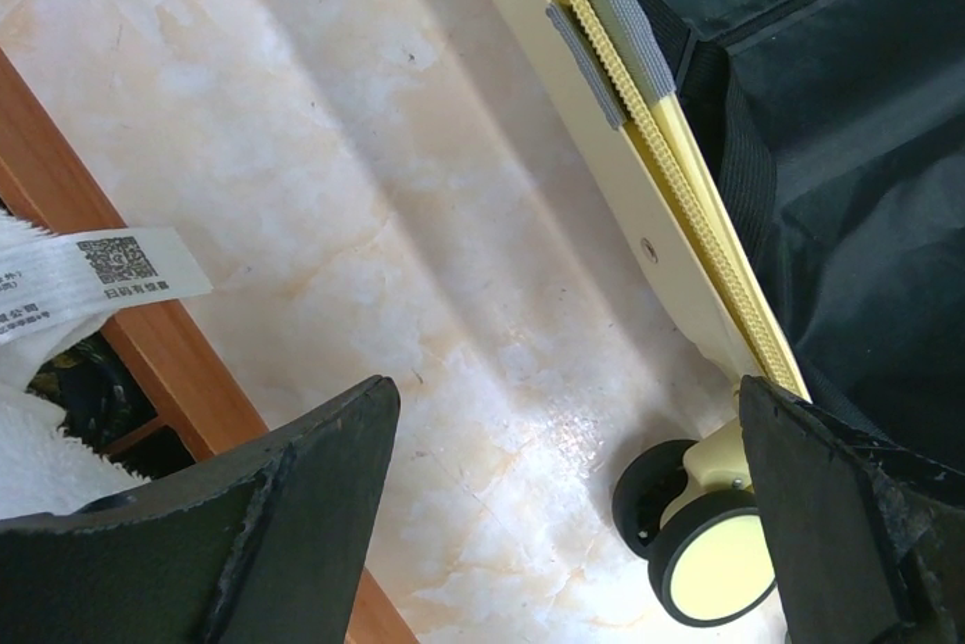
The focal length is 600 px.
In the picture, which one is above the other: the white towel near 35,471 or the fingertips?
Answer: The fingertips.
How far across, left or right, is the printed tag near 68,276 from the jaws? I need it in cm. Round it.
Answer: Left by 13cm.
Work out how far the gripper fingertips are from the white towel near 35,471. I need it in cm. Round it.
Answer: 12cm.
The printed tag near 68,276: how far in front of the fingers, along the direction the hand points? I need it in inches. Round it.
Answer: 1in.
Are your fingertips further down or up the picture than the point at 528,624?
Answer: Up.
